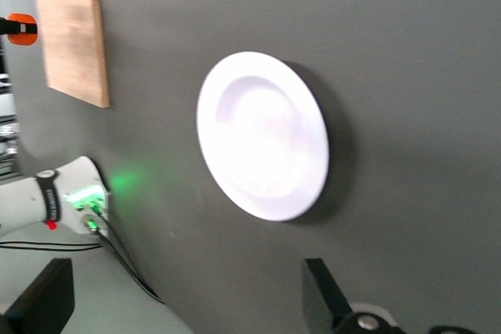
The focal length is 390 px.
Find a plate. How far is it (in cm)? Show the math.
Location: (263, 135)
Endpoints: (229, 57), (297, 217)
Apparent size = √((297 - 229)² + (217 - 57)²) = 174 px
Real size ≈ 21.5 cm
Distance from the camera = focal length × real size / apparent size = 390 × 21.5 / 174 = 48.2 cm
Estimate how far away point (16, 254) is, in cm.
100.5
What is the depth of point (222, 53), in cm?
55.3
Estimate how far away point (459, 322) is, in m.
0.379
